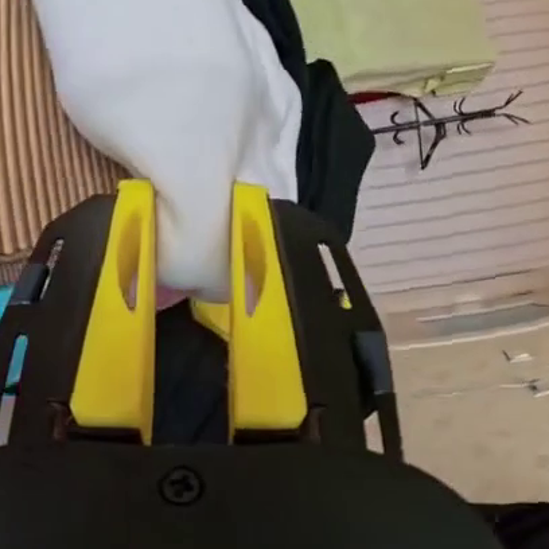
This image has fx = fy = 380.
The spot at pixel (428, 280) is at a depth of 240.8 cm.
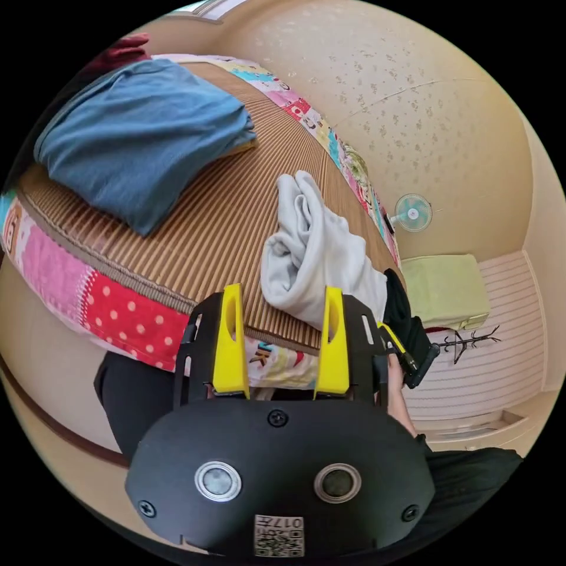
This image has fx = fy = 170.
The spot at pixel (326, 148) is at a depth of 61.9 cm.
